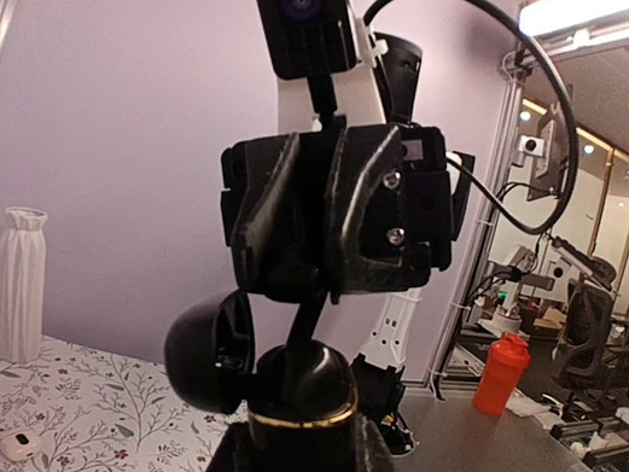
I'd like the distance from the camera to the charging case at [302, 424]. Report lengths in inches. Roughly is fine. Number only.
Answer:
3
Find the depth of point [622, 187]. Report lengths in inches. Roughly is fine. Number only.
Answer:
150
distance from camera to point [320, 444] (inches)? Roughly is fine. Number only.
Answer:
3
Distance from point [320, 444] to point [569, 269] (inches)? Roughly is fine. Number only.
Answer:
39
